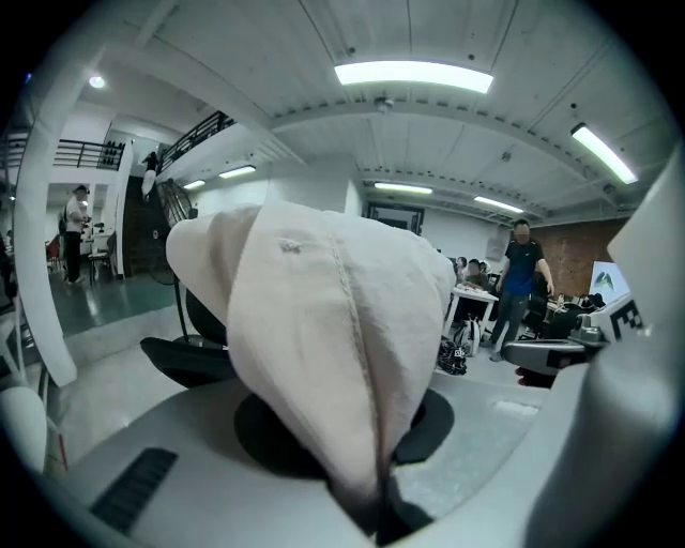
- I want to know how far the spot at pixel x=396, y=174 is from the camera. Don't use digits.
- three hundred twenty-four centimetres
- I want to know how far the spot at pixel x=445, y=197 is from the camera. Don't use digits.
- three hundred fifty-one centimetres
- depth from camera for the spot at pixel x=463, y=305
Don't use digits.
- two hundred twenty-one centimetres
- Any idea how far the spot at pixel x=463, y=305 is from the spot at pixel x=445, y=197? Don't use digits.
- two hundred eighty-nine centimetres
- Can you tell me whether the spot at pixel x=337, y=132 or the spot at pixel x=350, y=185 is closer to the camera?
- the spot at pixel x=337, y=132
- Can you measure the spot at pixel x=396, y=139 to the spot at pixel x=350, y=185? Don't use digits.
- one hundred twenty-five centimetres
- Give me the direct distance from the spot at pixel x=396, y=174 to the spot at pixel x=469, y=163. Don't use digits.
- one hundred fifty-seven centimetres
